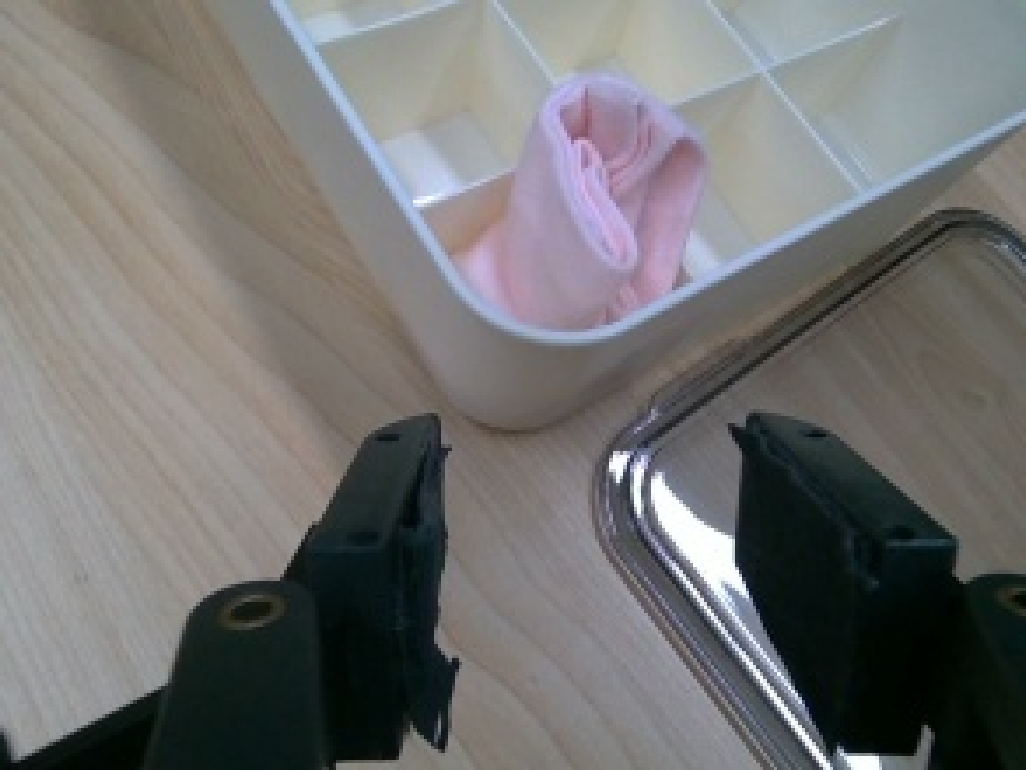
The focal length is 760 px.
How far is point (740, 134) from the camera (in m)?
0.243
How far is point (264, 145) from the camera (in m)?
0.246
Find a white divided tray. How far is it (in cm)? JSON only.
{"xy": [845, 96], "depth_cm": 27.4}
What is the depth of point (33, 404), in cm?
20.6
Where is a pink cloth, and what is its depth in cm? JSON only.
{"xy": [572, 260], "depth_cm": 17.8}
